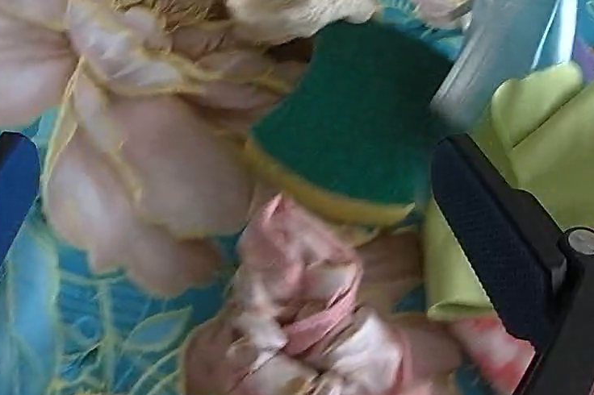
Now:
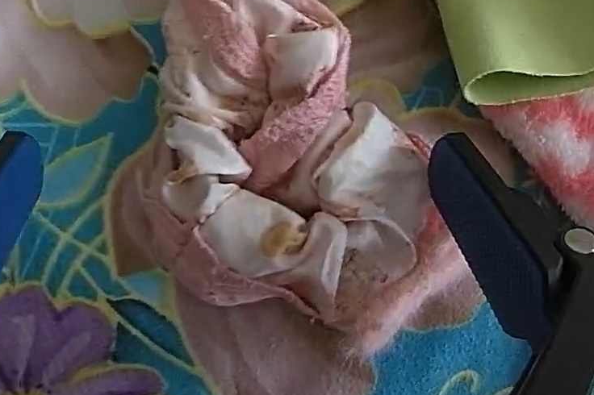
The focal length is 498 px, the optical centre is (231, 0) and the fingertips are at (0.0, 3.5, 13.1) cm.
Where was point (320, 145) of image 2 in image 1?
[332, 333]
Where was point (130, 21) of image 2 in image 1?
[210, 233]
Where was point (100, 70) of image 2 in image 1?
[184, 262]
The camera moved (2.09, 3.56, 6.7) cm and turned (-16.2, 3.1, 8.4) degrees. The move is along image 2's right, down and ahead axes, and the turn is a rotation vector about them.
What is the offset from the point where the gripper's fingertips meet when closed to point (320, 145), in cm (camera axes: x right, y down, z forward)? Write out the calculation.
Match in image 1: (332, 333)
Lens distortion: too large to triangulate
Depth by eye ~ 10.8 cm
Right of the camera ~ 2.0 cm
Down from the camera ~ 3.3 cm
Offset = (right, down, depth) - fingertips = (2.0, 3.3, 10.8) - (0.0, 3.5, 13.1) = (2.0, -0.2, -2.3) cm
Between the fingers? yes
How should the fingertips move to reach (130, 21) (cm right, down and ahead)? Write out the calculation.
Match in image 1: (210, 233)
Lens distortion: large, but it mostly cancels out here
Corrected for the turn = (210, 233) rotated by (16.2, -3.1, -8.4) degrees = (207, 81)
Parallax in x = 207 - 130 = 77 px
Pixels from centre = 207 - 231 = -24 px
Depth = (focal length * move right - pixels from centre * move ahead) / parallax = (498 * 2.09 - (-24) * 6.7) / 77 = (1040.82 - (-160.8)) / 77 = 1201.62 / 77 = 15.6 cm
Right of the camera = (x - centre x) * depth / focal length = (130 - 231) * 15.6 / 498 = -3.2 cm
Down from the camera = (y - centre y) * depth / focal length = (21 - 0) * 15.6 / 498 = 0.7 cm
Offset = (right, down, depth) - fingertips = (-3.2, 0.7, 15.6) - (0.0, 3.5, 13.1) = (-3.2, -2.8, 2.5) cm
Between the fingers? no
